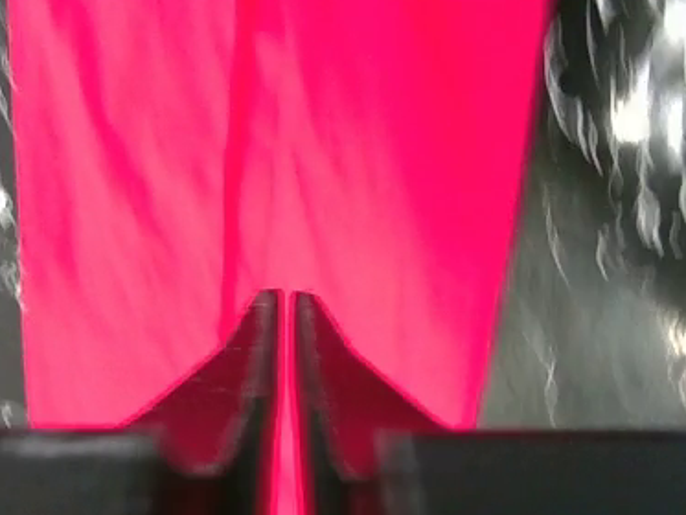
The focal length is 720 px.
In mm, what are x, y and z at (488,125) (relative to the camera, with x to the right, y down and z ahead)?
(50, -46, 251)

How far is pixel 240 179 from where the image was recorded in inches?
11.22

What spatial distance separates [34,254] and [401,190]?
0.18m

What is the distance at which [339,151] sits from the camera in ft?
0.88

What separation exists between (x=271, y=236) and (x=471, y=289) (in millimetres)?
81

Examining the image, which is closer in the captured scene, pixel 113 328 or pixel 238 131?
pixel 238 131

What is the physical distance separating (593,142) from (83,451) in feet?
0.78

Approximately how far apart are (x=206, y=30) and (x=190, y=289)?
0.11m

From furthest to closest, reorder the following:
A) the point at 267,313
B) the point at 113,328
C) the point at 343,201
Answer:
the point at 113,328 > the point at 343,201 > the point at 267,313

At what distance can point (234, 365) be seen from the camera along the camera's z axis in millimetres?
104

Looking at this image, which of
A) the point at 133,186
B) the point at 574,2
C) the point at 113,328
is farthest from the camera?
the point at 113,328

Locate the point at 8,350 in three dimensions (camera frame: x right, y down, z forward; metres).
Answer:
(-0.175, 0.049, 0.367)

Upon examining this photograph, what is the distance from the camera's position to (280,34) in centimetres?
26.0

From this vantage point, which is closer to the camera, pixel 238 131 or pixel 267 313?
pixel 267 313

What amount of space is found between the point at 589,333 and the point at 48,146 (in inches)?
9.32

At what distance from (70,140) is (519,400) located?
216 mm

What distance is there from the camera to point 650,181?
0.25 metres

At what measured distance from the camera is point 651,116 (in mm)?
239

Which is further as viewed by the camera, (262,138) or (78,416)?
(78,416)

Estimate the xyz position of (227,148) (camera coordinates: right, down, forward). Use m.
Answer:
(-0.046, -0.044, 0.282)

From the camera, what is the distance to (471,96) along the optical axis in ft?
0.82

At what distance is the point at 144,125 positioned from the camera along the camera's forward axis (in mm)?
291

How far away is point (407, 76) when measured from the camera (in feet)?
0.82
